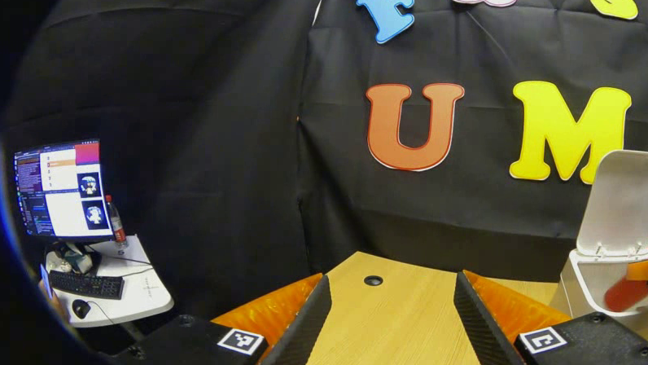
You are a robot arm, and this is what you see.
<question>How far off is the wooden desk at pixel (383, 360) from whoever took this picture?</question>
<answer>Depth: 36.5 centimeters.</answer>
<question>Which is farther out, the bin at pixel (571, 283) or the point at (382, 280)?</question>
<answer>My answer is the point at (382, 280).</answer>
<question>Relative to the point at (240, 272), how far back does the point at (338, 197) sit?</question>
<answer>My estimate is 12.7 centimeters.</answer>
